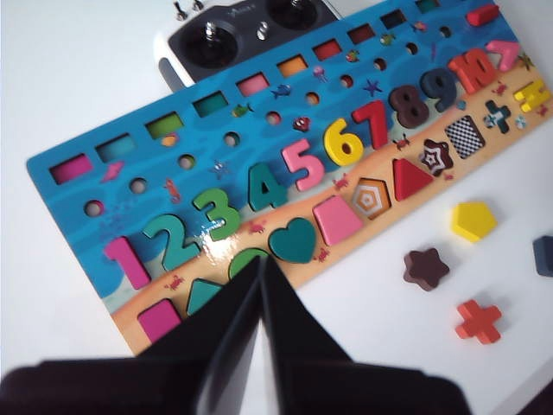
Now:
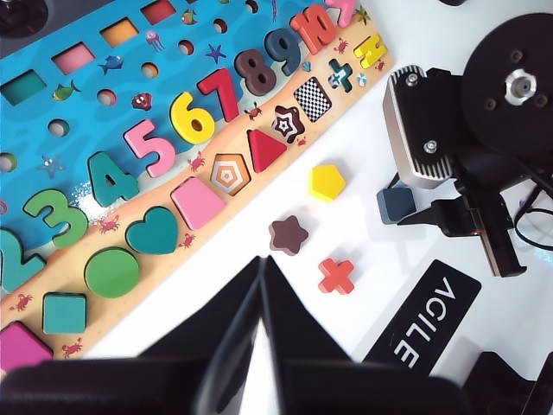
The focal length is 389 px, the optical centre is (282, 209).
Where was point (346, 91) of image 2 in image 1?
[503, 132]
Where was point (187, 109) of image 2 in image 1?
[340, 133]
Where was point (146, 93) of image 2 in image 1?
[306, 118]
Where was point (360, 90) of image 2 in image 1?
[518, 133]
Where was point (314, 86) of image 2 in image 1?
[468, 124]
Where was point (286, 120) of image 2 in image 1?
[434, 154]
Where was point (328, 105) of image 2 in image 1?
[481, 145]
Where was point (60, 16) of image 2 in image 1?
[247, 52]
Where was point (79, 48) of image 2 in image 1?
[258, 77]
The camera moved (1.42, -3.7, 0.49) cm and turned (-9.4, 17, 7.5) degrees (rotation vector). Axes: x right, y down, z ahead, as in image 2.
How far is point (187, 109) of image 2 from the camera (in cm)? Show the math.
In image 1: (340, 133)
Lens distortion: small
Corrected for the turn = (340, 133) rotated by (9.4, -17, -7.5) degrees = (208, 64)
Parallax in y = 64 - 109 = -45 px
Pixels from centre = 64 - 209 = -145 px
Depth = (focal length * move down - pixels from centre * move ahead) / parallax = (389 * (-3.7) - (-145) * 0.49) / (-45) = (-1439.3 - (-71.05)) / (-45) = -1368.25 / (-45) = 30.4 cm
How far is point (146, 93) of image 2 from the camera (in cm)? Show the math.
In image 1: (306, 118)
Lens distortion: small
Corrected for the turn = (306, 118) rotated by (9.4, -17, -7.5) degrees = (169, 48)
Parallax in y = 48 - 93 = -45 px
Pixels from centre = 48 - 209 = -161 px
Depth = (focal length * move down - pixels from centre * move ahead) / parallax = (389 * (-3.7) - (-161) * 0.49) / (-45) = (-1439.3 - (-78.89)) / (-45) = -1360.41 / (-45) = 30.2 cm
